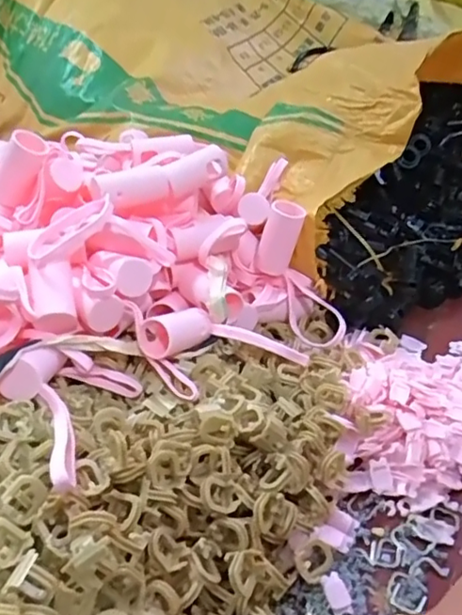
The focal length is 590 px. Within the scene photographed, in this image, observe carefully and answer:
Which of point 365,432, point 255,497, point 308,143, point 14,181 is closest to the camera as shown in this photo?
point 255,497

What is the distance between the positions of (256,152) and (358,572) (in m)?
0.415

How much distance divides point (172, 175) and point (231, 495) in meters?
0.277

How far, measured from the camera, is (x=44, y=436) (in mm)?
381

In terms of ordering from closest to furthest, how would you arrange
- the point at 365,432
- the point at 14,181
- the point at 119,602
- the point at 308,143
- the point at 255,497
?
the point at 119,602 → the point at 255,497 → the point at 365,432 → the point at 14,181 → the point at 308,143

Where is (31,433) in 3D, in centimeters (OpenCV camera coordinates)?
(-12.8, 8.1, 38.0)

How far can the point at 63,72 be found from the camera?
786 mm

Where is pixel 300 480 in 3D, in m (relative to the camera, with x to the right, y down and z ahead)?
(0.047, 0.115, 0.397)

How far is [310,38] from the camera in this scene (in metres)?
0.919

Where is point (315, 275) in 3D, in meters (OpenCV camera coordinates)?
(0.076, -0.029, 0.530)

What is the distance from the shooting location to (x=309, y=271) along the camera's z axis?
535mm

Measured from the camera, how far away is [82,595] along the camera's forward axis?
1.020ft

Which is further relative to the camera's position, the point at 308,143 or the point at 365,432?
the point at 308,143

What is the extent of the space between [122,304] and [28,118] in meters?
0.488

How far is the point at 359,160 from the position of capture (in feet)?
1.962

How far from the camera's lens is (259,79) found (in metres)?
0.855

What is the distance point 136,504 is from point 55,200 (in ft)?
0.959

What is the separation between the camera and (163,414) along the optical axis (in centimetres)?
42.6

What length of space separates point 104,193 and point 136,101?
302 mm

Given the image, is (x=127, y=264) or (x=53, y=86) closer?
(x=127, y=264)

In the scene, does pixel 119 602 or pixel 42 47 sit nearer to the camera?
pixel 119 602

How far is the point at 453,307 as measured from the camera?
0.564 metres

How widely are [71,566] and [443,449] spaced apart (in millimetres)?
264
